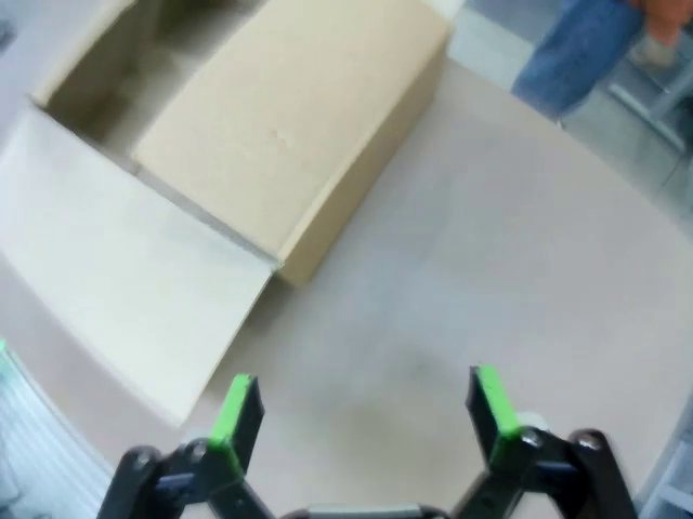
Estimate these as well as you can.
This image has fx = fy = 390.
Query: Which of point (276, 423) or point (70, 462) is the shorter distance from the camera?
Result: Point (276, 423) is nearer the lens.
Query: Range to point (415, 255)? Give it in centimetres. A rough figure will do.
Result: Looks like 35 cm.
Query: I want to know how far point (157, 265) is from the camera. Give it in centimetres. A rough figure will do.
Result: Maybe 25 cm.
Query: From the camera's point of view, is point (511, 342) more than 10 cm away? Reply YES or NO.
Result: YES
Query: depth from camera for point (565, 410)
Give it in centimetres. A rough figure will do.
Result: 31 cm from the camera.
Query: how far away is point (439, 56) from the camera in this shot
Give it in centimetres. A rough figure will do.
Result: About 28 cm.
